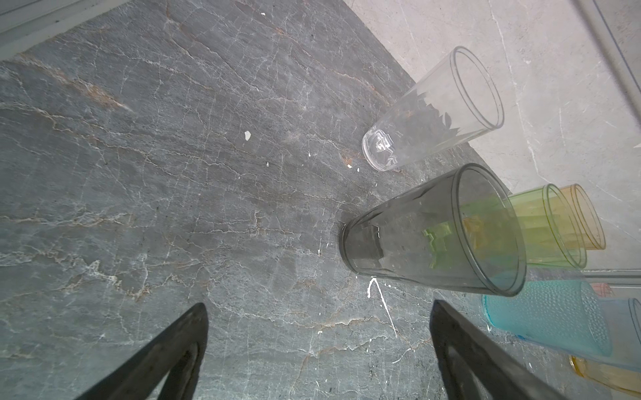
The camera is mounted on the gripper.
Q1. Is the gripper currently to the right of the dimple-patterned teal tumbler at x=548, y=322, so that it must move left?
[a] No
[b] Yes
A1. a

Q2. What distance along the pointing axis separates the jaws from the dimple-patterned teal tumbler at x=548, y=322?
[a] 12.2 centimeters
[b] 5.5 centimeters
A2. a

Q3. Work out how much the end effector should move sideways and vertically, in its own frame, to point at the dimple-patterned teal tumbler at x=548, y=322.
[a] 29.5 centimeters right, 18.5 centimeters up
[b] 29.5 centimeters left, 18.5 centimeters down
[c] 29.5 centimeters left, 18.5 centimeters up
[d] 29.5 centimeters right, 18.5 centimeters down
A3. d

